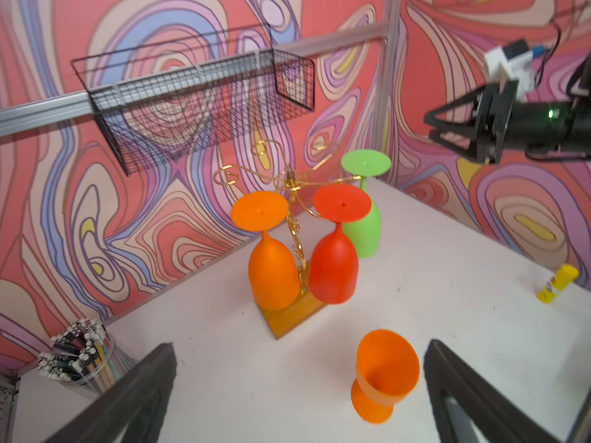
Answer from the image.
Q1. i need the depth for the spot at pixel (46, 310)
[inches] Roughly is fine. Just the number.
A1. 22

Q2. Is the spot at pixel (44, 135) further back in the scene than the spot at pixel (325, 25)?
A2. No.

Q3. Looking at this photo, what's the depth of the spot at pixel (470, 232), in inches? Roughly is fine. Just the number.
A3. 28

Q4. Distance from the spot at pixel (325, 25) to the spot at pixel (388, 114), in inches? Roughly is fine. Just the number.
A4. 14

Q5. What's the camera's distance to the spot at pixel (292, 115), in inches? Roughly is fine. Just the number.
A5. 28

Q6. What's the range from the camera to the spot at pixel (388, 114), in inches? Roughly is fine. Just the number.
A6. 34

